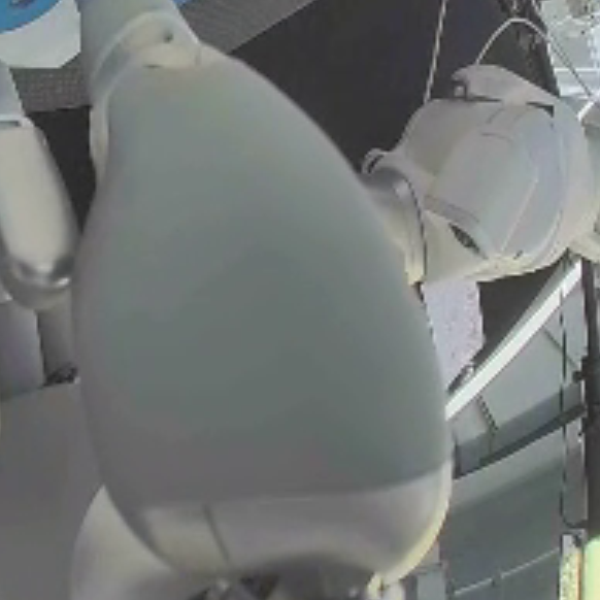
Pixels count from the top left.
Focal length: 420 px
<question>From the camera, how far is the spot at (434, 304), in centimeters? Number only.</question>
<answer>123.9</answer>
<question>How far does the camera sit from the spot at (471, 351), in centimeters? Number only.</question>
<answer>138.5</answer>
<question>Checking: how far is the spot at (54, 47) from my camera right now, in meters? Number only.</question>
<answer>0.201</answer>
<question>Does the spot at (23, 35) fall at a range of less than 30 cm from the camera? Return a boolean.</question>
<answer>true</answer>
